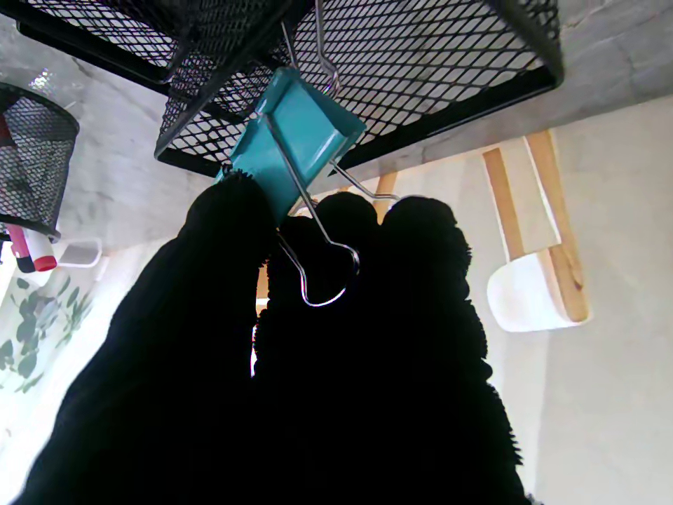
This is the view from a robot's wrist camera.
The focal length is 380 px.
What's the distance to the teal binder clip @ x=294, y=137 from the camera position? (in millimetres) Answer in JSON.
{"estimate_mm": 112}
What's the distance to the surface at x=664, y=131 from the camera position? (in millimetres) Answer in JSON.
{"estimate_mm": 236}
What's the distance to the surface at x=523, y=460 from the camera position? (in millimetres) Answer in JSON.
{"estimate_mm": 204}
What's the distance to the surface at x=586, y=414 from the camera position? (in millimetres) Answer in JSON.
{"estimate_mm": 198}
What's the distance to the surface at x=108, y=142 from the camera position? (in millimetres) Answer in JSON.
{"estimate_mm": 318}
